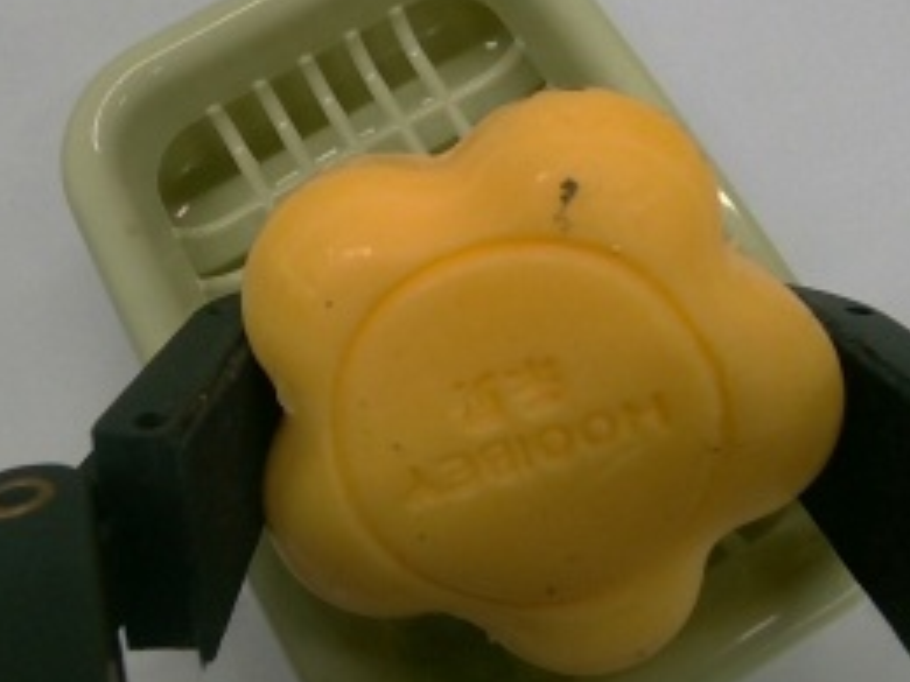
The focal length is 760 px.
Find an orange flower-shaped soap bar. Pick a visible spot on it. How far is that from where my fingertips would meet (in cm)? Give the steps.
Where the fingertips would meet: at (513, 344), depth ≈ 11.4 cm
Orange flower-shaped soap bar: at (554, 372), depth ≈ 6.8 cm
Ahead = object depth - fingertip depth = 6.8 - 11.4 = -4.6 cm
Right of the fingertips ≈ 0.0 cm
Down from the fingertips ≈ -0.1 cm
Distance = sqrt(ahead^2 + right^2 + down^2) = sqrt((-4.6)^2 + 0.0^2 + (-0.1)^2) = 4.6 cm
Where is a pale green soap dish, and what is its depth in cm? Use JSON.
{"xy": [435, 19], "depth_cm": 13.2}
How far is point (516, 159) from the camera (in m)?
0.068
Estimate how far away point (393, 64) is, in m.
0.133
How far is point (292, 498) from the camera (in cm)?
7.5
